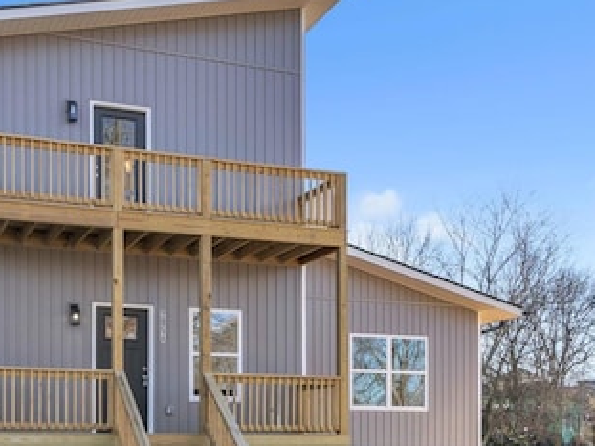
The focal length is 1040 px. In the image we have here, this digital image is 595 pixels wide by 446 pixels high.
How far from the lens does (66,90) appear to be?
48.1ft

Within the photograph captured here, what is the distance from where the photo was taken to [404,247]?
130 feet

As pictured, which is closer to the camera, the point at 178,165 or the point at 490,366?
the point at 178,165

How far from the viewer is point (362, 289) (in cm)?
1853

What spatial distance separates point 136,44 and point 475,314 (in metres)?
8.26

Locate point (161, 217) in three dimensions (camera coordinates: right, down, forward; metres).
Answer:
(-1.81, -0.08, 13.75)

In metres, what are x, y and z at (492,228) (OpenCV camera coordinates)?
(7.05, 0.21, 38.81)

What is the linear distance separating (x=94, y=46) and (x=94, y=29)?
0.83 ft

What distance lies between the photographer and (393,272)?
1854cm

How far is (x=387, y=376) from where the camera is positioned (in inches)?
737

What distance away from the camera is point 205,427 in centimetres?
1391

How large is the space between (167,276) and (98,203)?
243cm

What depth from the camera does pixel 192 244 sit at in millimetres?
14844

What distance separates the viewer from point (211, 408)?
13767mm

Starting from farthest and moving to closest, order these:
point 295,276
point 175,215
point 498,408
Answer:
point 498,408, point 295,276, point 175,215

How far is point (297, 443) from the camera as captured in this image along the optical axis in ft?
46.8

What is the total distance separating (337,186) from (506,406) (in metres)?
21.9

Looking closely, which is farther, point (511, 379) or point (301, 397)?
point (511, 379)

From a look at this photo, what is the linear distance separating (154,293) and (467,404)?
6.96 meters

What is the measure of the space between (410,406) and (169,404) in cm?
537

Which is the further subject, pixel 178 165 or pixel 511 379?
pixel 511 379

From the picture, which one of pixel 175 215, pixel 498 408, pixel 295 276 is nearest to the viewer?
pixel 175 215

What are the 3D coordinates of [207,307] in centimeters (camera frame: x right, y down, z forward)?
(-121, 113, 1396)
